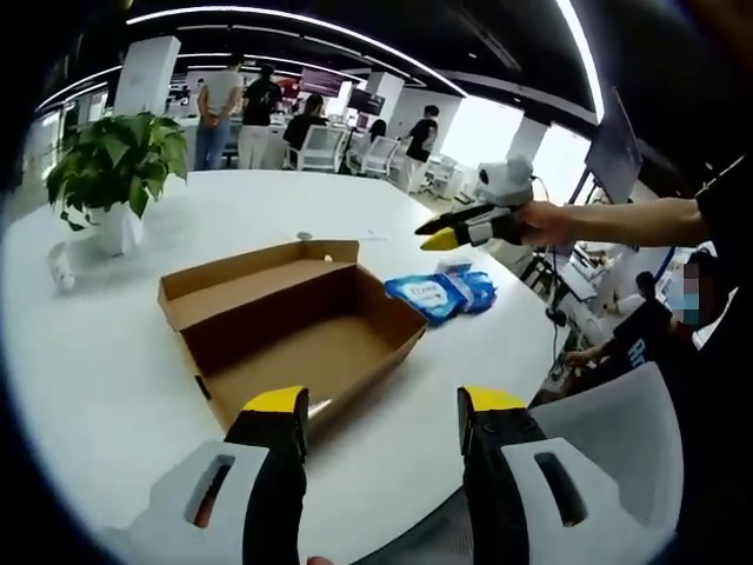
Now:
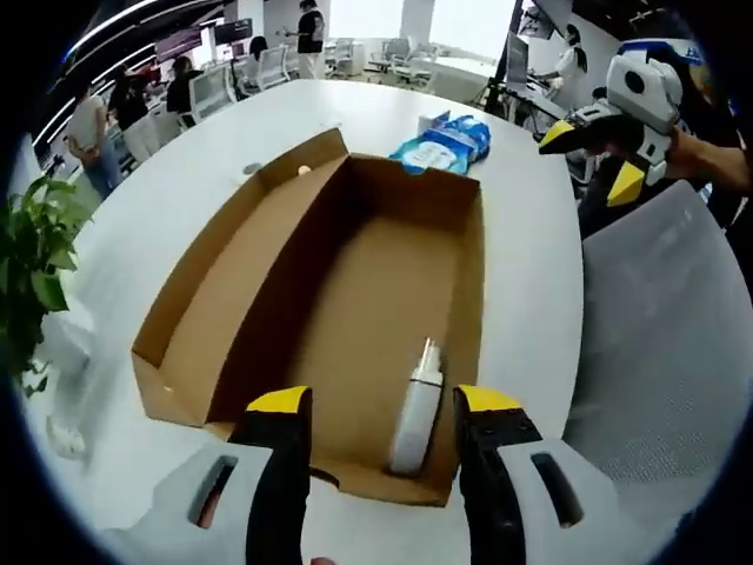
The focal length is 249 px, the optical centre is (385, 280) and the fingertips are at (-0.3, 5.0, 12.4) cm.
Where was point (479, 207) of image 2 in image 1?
[413, 341]
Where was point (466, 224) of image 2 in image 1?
[399, 347]
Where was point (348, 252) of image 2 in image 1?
[317, 326]
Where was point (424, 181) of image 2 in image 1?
[391, 305]
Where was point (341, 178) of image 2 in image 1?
[339, 276]
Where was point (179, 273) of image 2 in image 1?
[214, 266]
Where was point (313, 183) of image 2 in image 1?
[322, 268]
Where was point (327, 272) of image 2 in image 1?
[298, 328]
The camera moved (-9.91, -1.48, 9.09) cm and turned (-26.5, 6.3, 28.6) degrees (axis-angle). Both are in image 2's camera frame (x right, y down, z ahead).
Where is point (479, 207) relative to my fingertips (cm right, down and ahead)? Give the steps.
In image 1: (413, 341)
Lens distortion: too large to triangulate
Depth by eye ≈ 22.9 cm
Right of the camera ≈ 9.4 cm
Down from the camera ≈ -7.3 cm
From the fingertips = (right, down, depth) - fingertips = (9.4, -7.3, 22.9) - (-0.3, 5.0, 12.4) = (9.7, -12.3, 10.5) cm
If I closed now, would that point be between the fingertips? no
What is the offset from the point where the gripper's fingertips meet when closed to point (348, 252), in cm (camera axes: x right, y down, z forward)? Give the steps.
In image 1: (317, 326)
Lens distortion: small
Without the rotation = (317, 326) rotated by (26.5, -6.3, -28.6) degrees = (291, 248)
Shift in x = 291 - 348 = -57 px
Pixels from centre = 291 - 385 = -94 px
Depth = (focal length · move right - pixels from centre · move ahead) / shift = (249 · (-9.91) - (-94) · 9.09) / (-57) = (-2467.59 - (-854.46)) / (-57) = -1613.13 / (-57) = 28.3 cm
Right of the camera = (x - centre x) · depth / focal length = (348 - 385) · 28.3 / 249 = -4.2 cm
Down from the camera = (y - centre y) · depth / focal length = (252 - 280) · 28.3 / 249 = -3.2 cm
From the fingertips = (right, down, depth) - fingertips = (-4.2, -3.2, 28.3) - (-0.3, 5.0, 12.4) = (-3.9, -8.2, 15.9) cm
If I closed now, would that point be between the fingertips? no
